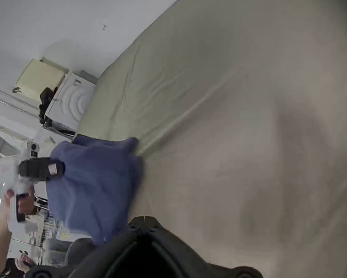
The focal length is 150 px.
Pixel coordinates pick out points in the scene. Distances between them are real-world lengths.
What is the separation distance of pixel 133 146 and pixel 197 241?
0.612ft

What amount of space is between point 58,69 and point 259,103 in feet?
5.88

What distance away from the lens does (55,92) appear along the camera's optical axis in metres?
1.03

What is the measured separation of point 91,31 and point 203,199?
4.588 feet

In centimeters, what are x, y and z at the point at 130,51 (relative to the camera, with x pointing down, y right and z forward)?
(-51.5, -22.2, 74.7)

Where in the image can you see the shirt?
(95, 191)

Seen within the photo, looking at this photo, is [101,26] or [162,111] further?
[101,26]

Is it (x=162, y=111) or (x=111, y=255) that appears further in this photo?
(x=162, y=111)

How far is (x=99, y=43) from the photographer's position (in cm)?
101.9

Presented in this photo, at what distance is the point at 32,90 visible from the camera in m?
0.93

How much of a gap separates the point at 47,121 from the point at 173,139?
133.8 cm

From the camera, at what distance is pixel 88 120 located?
74.9cm

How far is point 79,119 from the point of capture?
3.767ft

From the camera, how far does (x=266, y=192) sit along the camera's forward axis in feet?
0.34

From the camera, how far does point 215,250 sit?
0.10 meters

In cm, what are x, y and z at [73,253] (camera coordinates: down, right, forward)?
(27.6, -22.9, 22.2)

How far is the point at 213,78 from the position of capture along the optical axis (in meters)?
0.19

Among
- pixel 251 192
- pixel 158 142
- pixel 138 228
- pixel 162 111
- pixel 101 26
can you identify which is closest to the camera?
pixel 138 228
